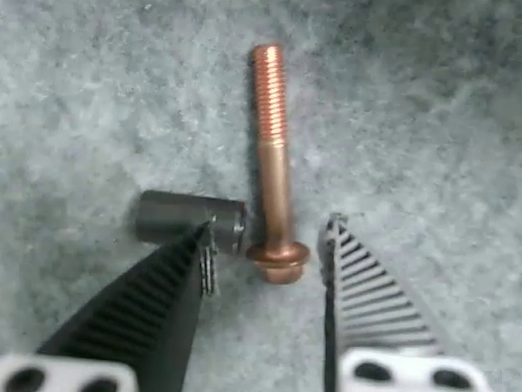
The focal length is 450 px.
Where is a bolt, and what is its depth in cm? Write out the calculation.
Position in the image: (275, 162)
Endpoints: (277, 283), (282, 62)
Size in the image = √((282 − 277)² + (283 − 62)²) = 221 px
Real size ≈ 7.0 cm
Distance from the camera = focal length × real size ÷ size in the image = 450 × 7.0 ÷ 221 = 14.3 cm
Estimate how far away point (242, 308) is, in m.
0.17
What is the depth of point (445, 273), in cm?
14.8
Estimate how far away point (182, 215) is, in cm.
14.7
